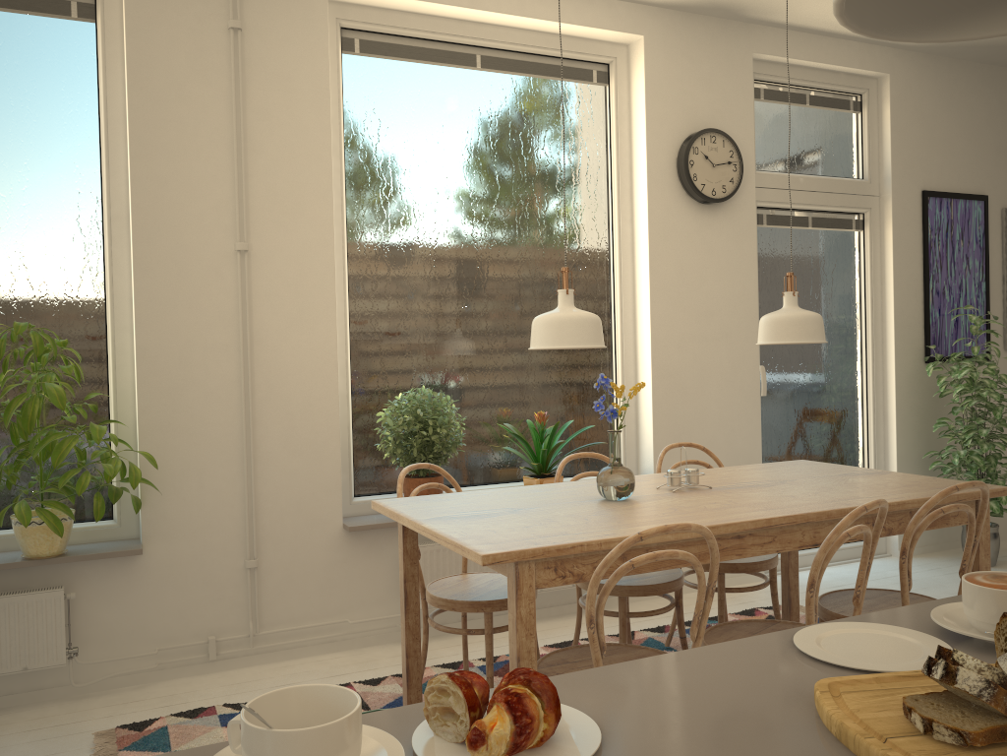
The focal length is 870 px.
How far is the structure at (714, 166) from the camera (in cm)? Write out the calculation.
Opposite edges: (710, 128), (710, 203)
Real span ~ 37.5 cm
Span in the image = 203 - 128 = 75 px
Distance from the camera = focal length * real span / span in the image = 870 * 37.5 / 75 = 435.0 cm
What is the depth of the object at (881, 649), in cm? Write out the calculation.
Opposite edges: (796, 632), (950, 648)
Real span ~ 17.4 cm
Span in the image = sqrt((950 - 796)**2 + (648 - 632)**2) = 155 px
Distance from the camera = focal length * real span / span in the image = 870 * 17.4 / 155 = 97.7 cm
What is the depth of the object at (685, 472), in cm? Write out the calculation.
Opposite edges: (658, 457), (711, 488)
Real span ~ 20.1 cm
Span in the image = sqrt((711 - 658)**2 + (488 - 457)**2) = 61 px
Distance from the camera = focal length * real span / span in the image = 870 * 20.1 / 61 = 286.7 cm
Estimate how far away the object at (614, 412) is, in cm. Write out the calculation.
Opposite edges: (621, 384), (610, 500)
Real span ~ 35.7 cm
Span in the image = sqrt((621 - 610)**2 + (500 - 384)**2) = 117 px
Distance from the camera = focal length * real span / span in the image = 870 * 35.7 / 117 = 265.5 cm
